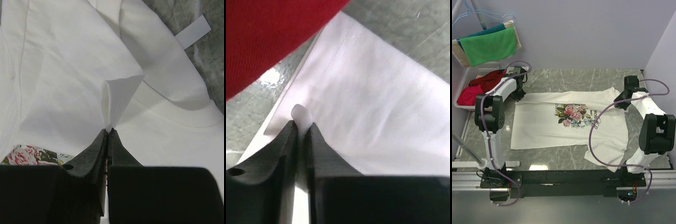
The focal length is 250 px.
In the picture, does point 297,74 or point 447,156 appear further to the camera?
point 447,156

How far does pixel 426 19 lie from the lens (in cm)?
15.4

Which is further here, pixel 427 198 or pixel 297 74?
pixel 297 74

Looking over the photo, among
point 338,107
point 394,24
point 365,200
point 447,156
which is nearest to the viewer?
point 365,200

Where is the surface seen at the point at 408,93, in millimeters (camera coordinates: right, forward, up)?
(47, 173, 13)

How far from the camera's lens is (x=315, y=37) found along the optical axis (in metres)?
0.155

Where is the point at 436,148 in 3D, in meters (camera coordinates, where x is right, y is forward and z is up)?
(0.071, 0.192, -0.026)

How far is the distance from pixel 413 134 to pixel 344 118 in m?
0.051

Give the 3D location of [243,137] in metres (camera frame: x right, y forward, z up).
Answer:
(-0.072, 0.185, -0.019)

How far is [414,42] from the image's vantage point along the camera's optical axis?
0.524 ft

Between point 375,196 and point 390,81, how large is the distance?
0.467 feet

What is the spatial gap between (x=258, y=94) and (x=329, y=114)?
5.2 centimetres

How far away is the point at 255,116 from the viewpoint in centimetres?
17.8

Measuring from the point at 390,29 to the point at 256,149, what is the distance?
129 mm

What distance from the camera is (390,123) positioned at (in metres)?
0.183

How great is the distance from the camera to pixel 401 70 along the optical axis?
0.166 meters

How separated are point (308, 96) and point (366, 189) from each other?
14.2cm

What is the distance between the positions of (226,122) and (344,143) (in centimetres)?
8.8

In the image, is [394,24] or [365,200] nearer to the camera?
[365,200]

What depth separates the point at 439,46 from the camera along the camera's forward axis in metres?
0.162

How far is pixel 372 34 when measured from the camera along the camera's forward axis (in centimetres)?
15.6

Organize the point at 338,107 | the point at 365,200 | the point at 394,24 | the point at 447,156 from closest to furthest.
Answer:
the point at 365,200 → the point at 394,24 → the point at 338,107 → the point at 447,156

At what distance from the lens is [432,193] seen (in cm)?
3.4
